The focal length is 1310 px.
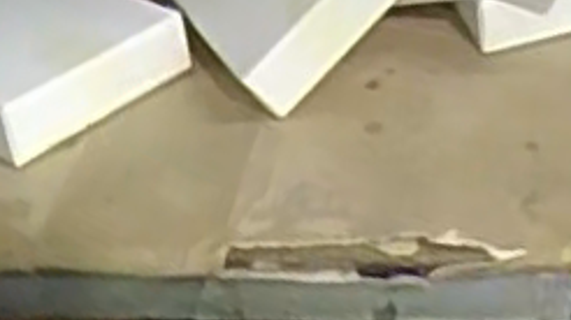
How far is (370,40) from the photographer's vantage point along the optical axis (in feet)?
1.468

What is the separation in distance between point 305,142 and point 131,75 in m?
0.069

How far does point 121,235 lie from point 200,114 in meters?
0.070

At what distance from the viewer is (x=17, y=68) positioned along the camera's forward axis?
16.19 inches

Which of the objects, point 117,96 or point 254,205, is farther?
point 117,96

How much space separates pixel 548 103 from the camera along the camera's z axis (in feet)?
1.307

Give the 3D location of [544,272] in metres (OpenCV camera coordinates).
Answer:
(0.069, 0.030, 0.343)

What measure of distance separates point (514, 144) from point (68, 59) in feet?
0.461

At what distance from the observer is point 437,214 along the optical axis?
0.351m

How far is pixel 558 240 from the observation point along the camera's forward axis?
33.7 cm

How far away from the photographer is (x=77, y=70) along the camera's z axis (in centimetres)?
40.5

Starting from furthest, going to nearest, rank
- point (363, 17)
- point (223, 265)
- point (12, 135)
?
point (363, 17)
point (12, 135)
point (223, 265)

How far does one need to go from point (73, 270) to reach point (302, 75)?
0.516 feet

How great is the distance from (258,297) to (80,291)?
0.164 feet

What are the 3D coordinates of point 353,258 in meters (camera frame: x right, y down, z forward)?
(0.018, 0.027, 0.351)

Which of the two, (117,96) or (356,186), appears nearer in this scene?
(356,186)

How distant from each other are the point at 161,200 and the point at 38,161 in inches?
1.67

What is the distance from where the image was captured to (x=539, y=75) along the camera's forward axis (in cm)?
41.2

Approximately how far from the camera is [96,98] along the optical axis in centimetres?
41.9

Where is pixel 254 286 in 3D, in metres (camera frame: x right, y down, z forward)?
(-0.009, 0.035, 0.359)

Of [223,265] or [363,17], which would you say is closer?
[223,265]

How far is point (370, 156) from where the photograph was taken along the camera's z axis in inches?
15.07

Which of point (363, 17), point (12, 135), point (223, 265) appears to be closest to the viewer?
point (223, 265)
